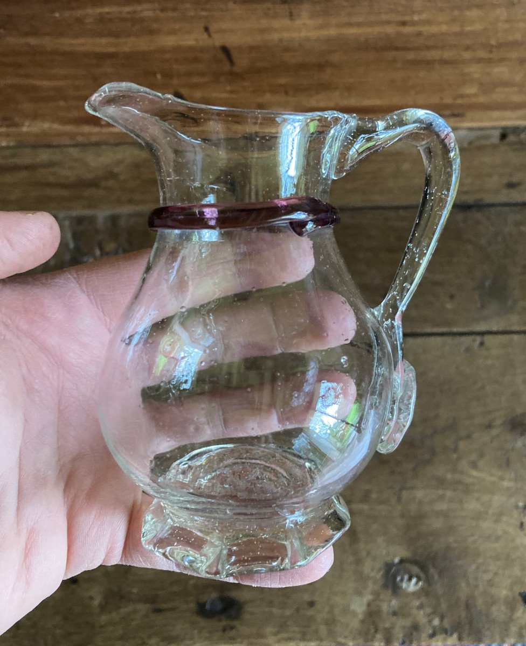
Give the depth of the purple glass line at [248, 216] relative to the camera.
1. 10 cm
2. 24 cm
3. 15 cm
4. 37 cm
2
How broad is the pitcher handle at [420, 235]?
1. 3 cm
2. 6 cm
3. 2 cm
1
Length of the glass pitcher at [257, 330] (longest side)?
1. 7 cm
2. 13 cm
2
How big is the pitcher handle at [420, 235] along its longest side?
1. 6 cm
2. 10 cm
2
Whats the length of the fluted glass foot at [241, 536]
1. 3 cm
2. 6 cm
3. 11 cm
2
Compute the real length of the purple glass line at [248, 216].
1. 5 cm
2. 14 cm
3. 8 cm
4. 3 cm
1
